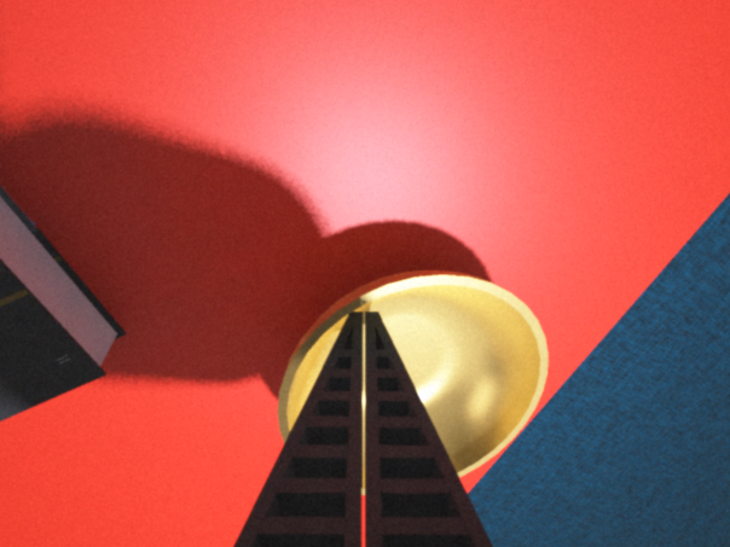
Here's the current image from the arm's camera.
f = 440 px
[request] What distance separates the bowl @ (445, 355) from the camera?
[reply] The camera is 17.4 centimetres from the bowl @ (445, 355).
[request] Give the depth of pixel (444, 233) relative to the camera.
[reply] Roughly 15.4 centimetres from the viewpoint.
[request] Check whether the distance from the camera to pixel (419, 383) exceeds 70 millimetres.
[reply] yes
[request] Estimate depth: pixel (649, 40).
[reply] Pixel (649, 40) sits about 13.9 centimetres away.
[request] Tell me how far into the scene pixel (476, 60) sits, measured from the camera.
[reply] It's roughly 13.1 centimetres from the lens.
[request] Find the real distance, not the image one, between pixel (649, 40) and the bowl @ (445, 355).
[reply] Estimated: 12.6 centimetres.
